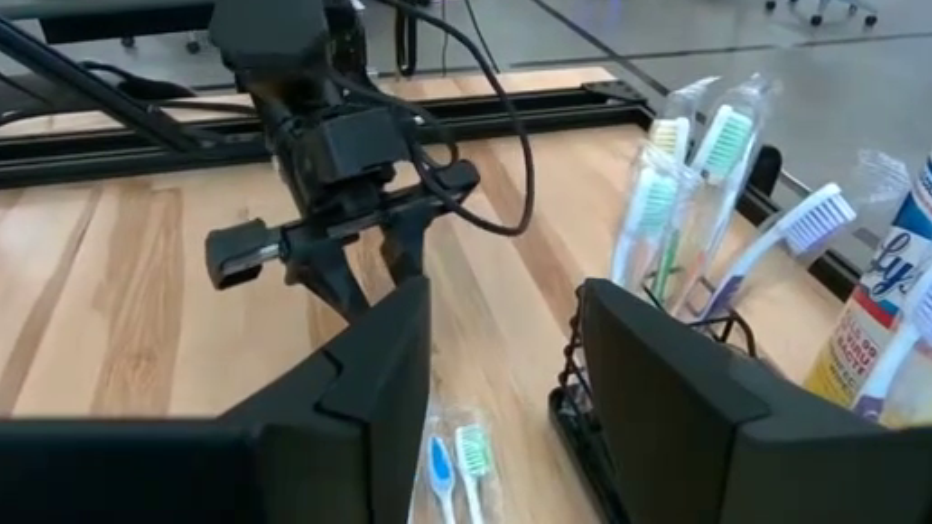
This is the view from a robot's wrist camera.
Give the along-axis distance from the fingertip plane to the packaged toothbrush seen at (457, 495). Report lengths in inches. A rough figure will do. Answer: 5 inches
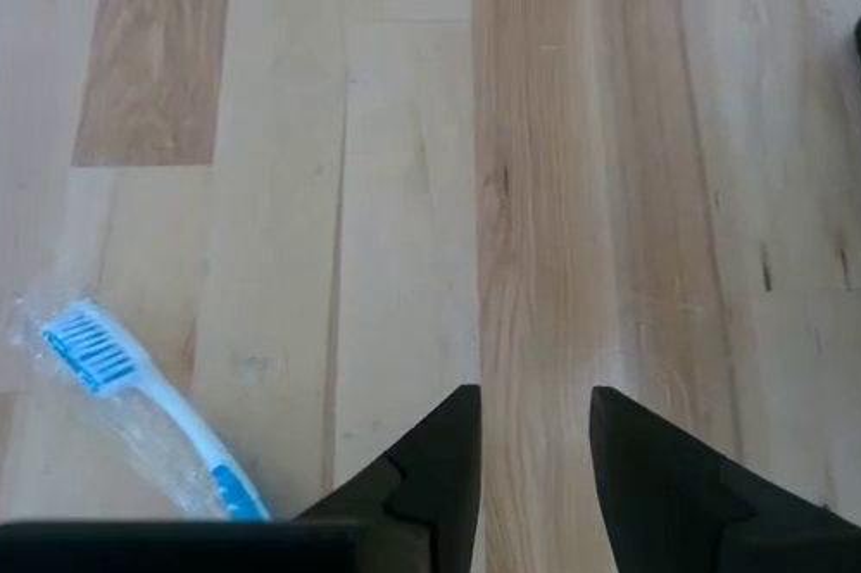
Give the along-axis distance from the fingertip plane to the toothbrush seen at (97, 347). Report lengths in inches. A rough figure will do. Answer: 2 inches
